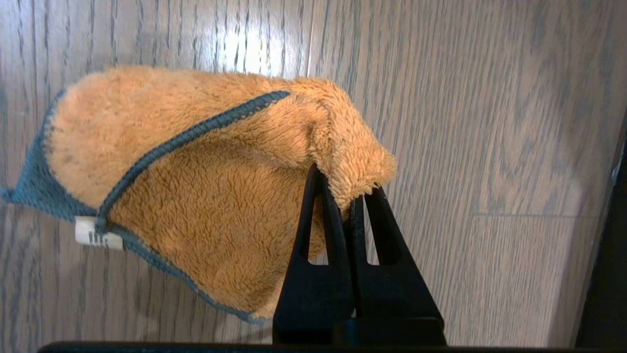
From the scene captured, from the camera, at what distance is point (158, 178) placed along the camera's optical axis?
14.9 cm

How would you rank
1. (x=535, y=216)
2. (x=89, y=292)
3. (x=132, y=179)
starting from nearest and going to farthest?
(x=132, y=179) < (x=89, y=292) < (x=535, y=216)

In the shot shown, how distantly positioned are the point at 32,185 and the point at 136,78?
74mm

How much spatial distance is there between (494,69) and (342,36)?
0.393ft

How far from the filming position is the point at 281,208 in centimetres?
15.8

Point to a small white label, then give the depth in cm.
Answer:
(98, 239), 15.3 cm

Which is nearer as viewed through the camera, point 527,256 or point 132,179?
point 132,179

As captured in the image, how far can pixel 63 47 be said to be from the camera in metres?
0.16

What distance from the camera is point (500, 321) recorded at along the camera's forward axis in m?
0.26

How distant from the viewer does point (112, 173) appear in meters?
0.14

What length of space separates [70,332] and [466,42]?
0.31 meters

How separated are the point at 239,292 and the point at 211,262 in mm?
22

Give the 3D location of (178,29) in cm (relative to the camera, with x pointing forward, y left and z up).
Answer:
(17.2, 7.4, 8.0)

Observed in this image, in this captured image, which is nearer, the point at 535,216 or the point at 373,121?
the point at 373,121

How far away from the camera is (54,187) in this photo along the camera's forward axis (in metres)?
0.15

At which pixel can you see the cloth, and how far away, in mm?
(196, 196), 155 mm

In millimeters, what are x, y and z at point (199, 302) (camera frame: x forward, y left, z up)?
(194, 70, -78)

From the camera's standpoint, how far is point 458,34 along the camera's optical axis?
0.22m

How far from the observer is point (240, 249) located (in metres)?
0.16
